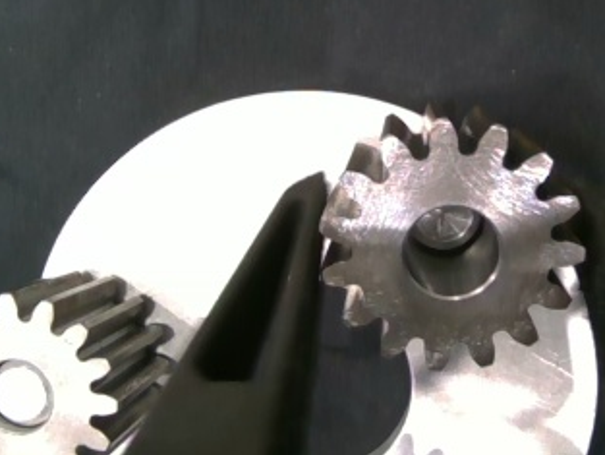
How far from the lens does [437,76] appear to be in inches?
5.82

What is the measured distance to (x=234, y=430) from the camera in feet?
0.242

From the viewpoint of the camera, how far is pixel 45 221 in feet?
0.561

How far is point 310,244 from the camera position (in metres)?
0.101

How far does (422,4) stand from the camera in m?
0.147

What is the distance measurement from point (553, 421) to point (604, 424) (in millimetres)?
18

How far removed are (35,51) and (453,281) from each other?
4.84 inches

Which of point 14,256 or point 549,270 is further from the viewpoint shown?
point 14,256

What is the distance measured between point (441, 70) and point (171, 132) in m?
0.065

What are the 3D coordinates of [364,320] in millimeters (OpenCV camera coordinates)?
(11, 16, 106)

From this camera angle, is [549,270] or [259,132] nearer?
[549,270]

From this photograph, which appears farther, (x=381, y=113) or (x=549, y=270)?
(x=381, y=113)

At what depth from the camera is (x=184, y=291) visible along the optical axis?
15.2 cm

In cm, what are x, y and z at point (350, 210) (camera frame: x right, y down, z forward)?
(0.8, -0.3, 10.1)

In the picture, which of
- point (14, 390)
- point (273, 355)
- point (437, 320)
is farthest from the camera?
point (14, 390)

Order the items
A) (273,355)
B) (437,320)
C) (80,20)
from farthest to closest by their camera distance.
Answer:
(80,20), (437,320), (273,355)

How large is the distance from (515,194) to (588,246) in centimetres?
1.6

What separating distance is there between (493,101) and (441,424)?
7.8cm

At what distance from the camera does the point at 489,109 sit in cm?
14.6

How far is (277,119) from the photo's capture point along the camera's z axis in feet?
0.475

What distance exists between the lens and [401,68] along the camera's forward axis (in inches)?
5.88

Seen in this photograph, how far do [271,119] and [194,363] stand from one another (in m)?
0.076

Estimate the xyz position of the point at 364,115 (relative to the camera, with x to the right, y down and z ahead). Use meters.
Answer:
(0.014, -0.025, 0.141)
